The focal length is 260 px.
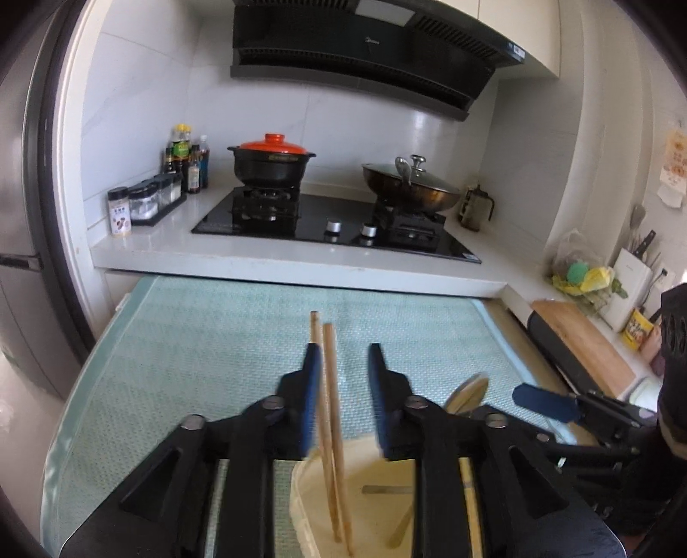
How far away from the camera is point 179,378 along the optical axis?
11.60 inches

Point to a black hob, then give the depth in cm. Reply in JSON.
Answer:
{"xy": [335, 223], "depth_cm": 62.1}

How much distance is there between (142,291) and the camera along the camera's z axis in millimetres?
415

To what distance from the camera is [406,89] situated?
73.4cm

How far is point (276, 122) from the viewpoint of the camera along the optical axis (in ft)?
2.73

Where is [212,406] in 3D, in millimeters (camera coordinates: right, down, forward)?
(-159, 151, 276)

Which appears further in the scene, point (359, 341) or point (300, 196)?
point (300, 196)

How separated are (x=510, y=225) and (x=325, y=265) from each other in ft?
2.54

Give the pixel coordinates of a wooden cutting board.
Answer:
[584,339]

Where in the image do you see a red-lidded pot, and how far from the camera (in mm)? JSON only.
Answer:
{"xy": [271, 165], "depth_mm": 618}

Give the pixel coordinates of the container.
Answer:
[374, 481]

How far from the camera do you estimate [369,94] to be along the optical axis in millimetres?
815

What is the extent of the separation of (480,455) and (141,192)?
2.407ft

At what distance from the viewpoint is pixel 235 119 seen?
793 mm

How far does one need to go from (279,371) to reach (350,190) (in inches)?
32.89

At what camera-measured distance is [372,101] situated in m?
0.83

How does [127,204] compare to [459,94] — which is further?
[459,94]

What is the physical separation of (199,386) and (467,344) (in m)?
0.46

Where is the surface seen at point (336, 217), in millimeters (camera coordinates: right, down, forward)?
(-14, -195, 758)

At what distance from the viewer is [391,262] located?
0.57 meters

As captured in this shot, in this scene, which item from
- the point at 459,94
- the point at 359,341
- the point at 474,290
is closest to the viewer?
the point at 359,341

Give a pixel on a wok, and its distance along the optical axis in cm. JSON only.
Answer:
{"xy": [410, 189], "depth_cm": 64.1}
